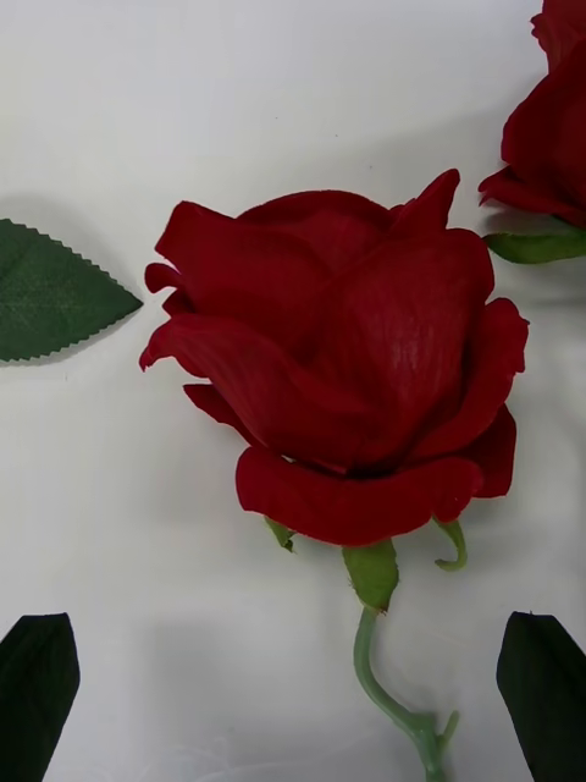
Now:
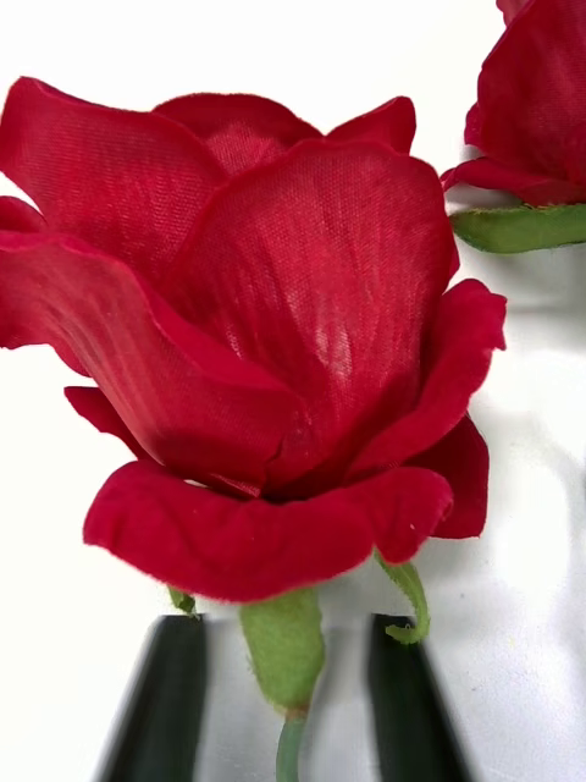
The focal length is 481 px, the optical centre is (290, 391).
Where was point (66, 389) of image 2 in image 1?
[185, 386]
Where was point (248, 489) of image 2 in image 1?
[338, 469]
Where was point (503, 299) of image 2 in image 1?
[526, 323]
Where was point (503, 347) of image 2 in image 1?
[523, 369]
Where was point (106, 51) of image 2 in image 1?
[180, 81]
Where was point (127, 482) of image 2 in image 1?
[261, 469]
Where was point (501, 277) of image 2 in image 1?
[530, 274]
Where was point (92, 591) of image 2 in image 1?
[208, 535]
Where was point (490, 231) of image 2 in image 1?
[519, 248]
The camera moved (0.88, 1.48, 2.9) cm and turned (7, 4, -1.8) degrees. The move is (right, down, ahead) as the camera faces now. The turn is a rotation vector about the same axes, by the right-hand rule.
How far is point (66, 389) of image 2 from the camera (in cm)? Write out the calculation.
Match in image 1: (185, 386)
Lens distortion: small
Without the rotation = (185, 386) rotated by (-7, -4, 1.8) degrees = (148, 442)
Parallax in x = 148 - 66 = 82 px
Pixels from centre = 148 - 290 = -142 px
Depth = (focal length * move right - pixels from centre * move ahead) / parallax = (481 * 0.88 - (-142) * 2.9) / 82 = (423.28 - (-411.8)) / 82 = 835.08 / 82 = 10.2 cm
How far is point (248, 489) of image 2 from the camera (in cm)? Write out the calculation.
Match in image 1: (338, 469)
Lens distortion: small
Without the rotation = (338, 469) rotated by (-7, -4, 1.8) degrees = (302, 531)
Parallax in x = 302 - 248 = 54 px
Pixels from centre = 302 - 290 = 12 px
Depth = (focal length * move right - pixels from centre * move ahead) / parallax = (481 * 0.88 - 12 * 2.9) / 54 = (423.28 - 34.8) / 54 = 388.48 / 54 = 7.2 cm
